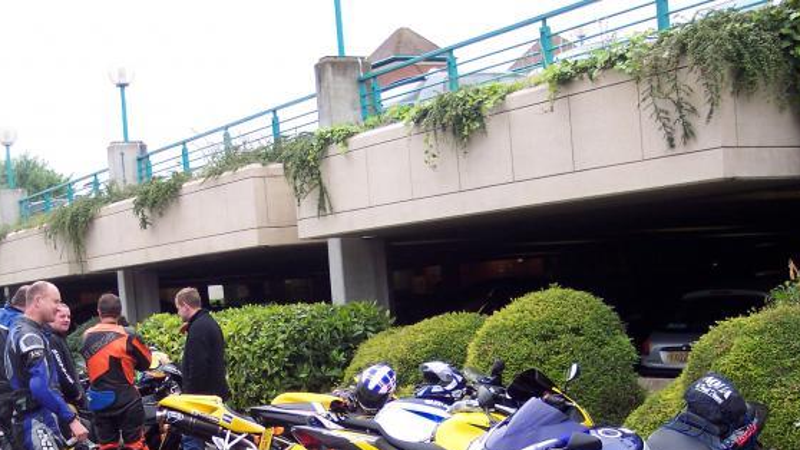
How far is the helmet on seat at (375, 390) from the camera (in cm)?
730.1
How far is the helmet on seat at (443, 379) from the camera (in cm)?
692.2
